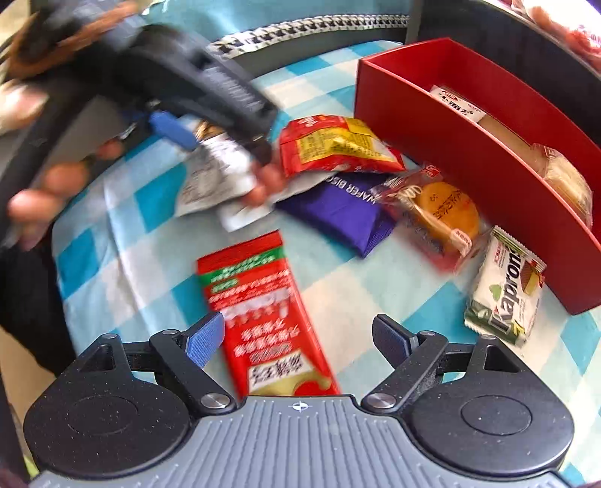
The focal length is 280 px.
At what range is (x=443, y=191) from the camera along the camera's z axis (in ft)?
0.596

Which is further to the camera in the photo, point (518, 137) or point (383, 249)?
point (518, 137)

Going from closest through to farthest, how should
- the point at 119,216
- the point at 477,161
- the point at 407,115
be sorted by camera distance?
the point at 477,161, the point at 407,115, the point at 119,216

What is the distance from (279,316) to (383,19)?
45.9 centimetres

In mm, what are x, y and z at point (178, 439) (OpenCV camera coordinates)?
(-23, 36, 42)

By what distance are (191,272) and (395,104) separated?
0.202 m

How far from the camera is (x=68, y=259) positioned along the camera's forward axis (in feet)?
0.652

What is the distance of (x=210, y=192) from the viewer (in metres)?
0.193

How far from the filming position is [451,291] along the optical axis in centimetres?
17.2

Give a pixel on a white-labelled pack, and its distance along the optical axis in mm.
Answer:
(458, 103), 238 mm

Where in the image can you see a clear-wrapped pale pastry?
(564, 180)

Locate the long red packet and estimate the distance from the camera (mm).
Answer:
[262,315], 154 mm

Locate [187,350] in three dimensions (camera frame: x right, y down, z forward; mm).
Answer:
(-40, 34, 90)

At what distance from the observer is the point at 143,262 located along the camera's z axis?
0.193m

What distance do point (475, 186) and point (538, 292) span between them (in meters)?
0.095

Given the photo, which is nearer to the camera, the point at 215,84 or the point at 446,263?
the point at 215,84

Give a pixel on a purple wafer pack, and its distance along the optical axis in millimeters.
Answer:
(338, 214), 188 millimeters

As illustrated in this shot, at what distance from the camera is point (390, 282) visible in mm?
178

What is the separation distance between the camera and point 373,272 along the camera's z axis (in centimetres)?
18.2

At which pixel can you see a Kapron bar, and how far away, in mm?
(506, 285), 154 mm

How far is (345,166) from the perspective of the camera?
0.191 meters

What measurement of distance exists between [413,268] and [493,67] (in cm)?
27.3
